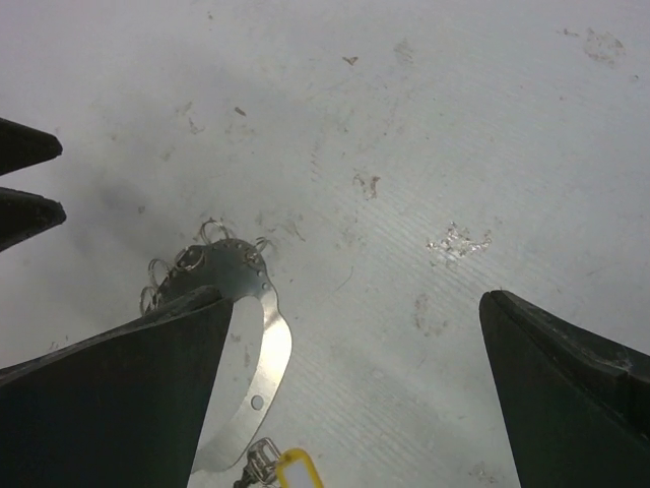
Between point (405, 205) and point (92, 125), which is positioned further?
point (92, 125)

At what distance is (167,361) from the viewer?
107 millimetres

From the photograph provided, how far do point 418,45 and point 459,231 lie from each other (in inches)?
5.23

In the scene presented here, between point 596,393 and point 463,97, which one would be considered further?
point 463,97

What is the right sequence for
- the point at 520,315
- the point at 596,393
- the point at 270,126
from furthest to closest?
1. the point at 270,126
2. the point at 520,315
3. the point at 596,393

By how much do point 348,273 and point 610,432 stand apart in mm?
214

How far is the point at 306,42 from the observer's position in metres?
0.330

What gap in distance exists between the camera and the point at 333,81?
31.4cm

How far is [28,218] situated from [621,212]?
1.009ft

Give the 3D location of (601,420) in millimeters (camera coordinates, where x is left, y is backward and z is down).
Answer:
(-48, -72, 31)

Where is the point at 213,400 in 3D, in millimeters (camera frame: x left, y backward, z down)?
(74, -301, 104)

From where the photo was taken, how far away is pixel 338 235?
11.36 inches

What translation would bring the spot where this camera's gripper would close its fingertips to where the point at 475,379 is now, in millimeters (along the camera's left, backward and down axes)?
(-74, -89, 57)

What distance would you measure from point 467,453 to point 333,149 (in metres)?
0.204

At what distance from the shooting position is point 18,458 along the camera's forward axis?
2.53 inches

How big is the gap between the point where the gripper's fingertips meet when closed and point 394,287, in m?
0.123

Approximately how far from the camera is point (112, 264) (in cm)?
36.1

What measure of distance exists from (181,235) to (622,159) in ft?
0.970

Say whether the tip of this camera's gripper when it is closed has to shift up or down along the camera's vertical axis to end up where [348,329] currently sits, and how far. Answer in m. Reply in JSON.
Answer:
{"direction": "down", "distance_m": 0.035}

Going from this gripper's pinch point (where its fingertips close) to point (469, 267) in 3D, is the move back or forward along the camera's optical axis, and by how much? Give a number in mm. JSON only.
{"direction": "forward", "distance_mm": 103}

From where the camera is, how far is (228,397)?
29.7 cm

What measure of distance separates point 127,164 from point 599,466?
15.11 inches

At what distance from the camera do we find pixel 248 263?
0.311 m

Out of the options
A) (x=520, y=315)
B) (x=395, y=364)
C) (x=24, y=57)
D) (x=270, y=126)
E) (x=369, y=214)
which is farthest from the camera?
(x=24, y=57)

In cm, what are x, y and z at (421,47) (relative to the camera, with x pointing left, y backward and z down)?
(-6.6, -29.2, -13.3)

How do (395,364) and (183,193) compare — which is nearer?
(395,364)

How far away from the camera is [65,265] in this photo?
381 mm
